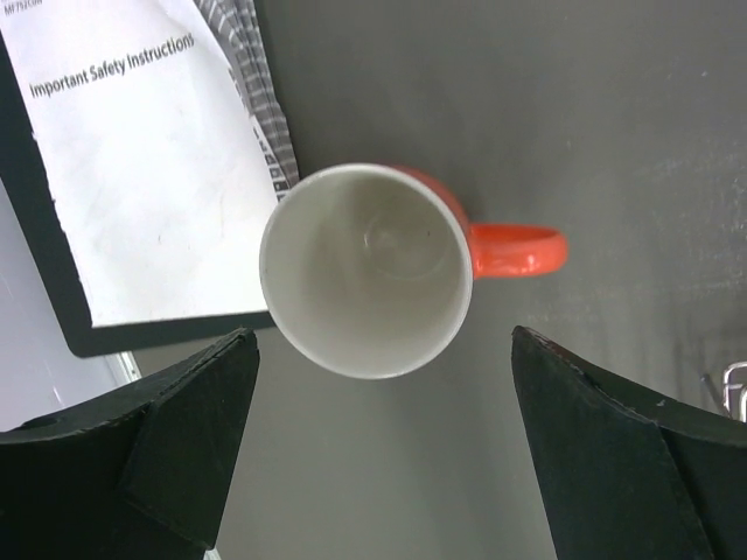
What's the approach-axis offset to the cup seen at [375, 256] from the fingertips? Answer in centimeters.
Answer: 10.7
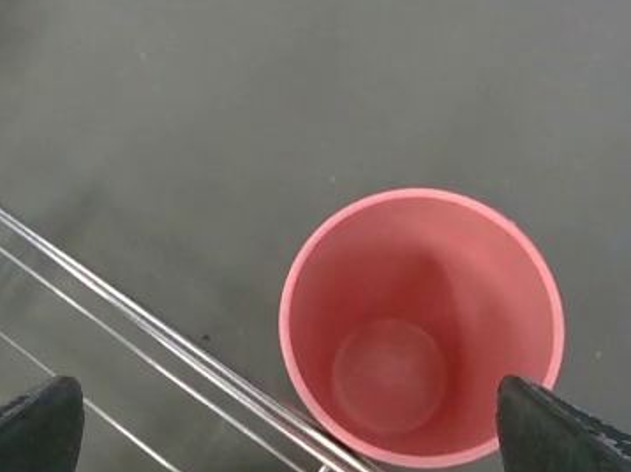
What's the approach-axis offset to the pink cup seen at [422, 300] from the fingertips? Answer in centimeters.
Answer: 9.3
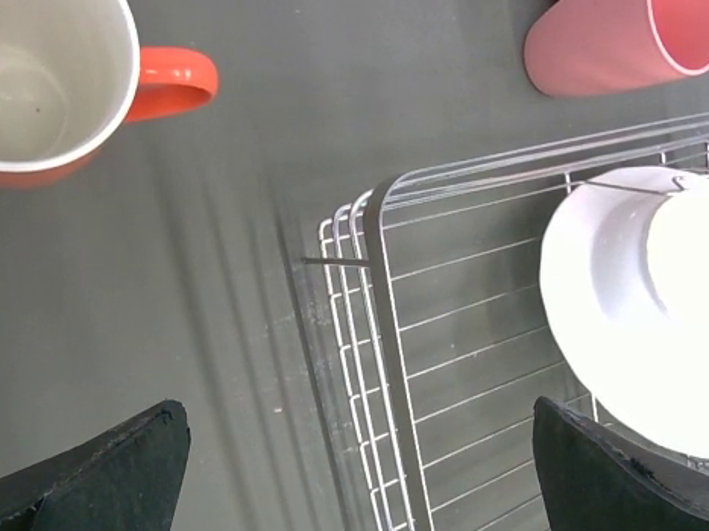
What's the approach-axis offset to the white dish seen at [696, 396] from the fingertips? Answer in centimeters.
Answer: 12.0
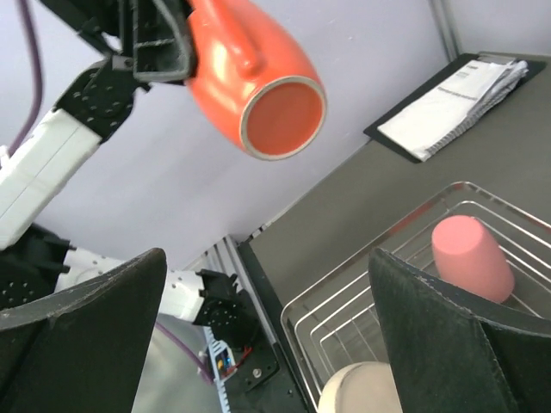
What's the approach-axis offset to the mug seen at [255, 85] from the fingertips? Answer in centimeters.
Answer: 8.5
